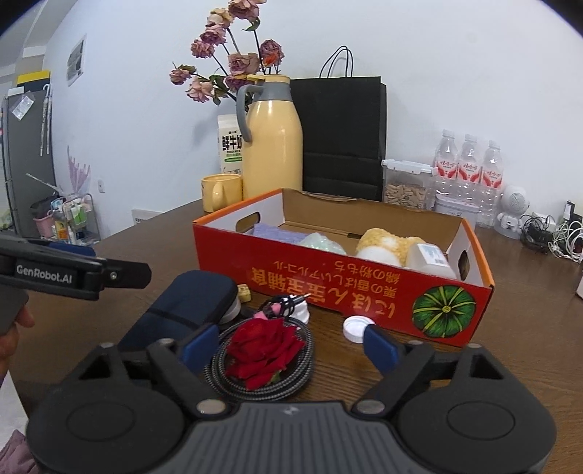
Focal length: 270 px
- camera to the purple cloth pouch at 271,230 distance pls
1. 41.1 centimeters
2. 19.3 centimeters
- 1. 41.1 centimeters
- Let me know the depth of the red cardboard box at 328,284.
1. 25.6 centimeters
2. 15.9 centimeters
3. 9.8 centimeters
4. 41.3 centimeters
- 1. 25.6 centimeters
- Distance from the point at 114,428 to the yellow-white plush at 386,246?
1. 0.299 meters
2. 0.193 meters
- 1. 0.299 meters
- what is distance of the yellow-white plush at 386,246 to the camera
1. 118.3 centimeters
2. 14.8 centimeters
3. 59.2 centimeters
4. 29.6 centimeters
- 4. 29.6 centimeters
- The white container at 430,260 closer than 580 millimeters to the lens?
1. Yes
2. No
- 1. Yes
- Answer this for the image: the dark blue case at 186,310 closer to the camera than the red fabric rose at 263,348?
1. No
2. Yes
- 1. No
